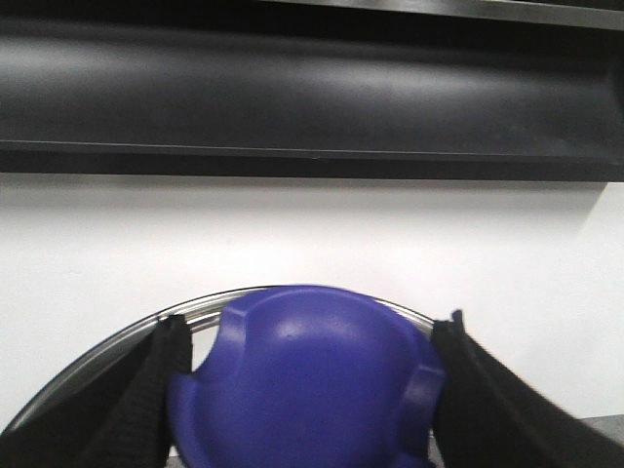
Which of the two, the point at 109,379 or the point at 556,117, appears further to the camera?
the point at 556,117

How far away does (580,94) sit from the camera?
41.7 cm

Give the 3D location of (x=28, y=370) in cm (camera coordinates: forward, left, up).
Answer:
(43.0, 25.1, -13.8)

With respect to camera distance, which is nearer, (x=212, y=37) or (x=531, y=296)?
(x=212, y=37)

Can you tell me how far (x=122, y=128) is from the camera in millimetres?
330

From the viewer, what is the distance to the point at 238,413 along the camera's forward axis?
0.312ft

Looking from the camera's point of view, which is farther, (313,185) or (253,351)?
(313,185)

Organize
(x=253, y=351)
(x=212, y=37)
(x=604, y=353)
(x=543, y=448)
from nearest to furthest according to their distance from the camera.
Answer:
(x=543, y=448) < (x=253, y=351) < (x=212, y=37) < (x=604, y=353)

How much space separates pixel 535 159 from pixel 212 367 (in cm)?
36.5

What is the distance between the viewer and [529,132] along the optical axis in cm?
40.1

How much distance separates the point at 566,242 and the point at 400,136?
243mm

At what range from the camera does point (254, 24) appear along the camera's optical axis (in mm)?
355

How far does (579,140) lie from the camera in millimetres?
410

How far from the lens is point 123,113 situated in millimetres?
332

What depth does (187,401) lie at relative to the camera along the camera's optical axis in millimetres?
92

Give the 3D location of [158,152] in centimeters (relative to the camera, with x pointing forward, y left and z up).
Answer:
(32.8, 10.5, 4.2)

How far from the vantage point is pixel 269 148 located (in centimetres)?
34.4

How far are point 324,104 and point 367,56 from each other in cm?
5.3

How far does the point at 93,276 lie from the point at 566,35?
45.0 centimetres

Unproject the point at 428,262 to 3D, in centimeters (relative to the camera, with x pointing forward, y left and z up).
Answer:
(47.2, -11.4, -4.7)

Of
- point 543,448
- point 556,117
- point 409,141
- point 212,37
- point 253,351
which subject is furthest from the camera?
point 556,117

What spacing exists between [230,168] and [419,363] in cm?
26.4

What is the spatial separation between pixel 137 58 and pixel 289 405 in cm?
30.6
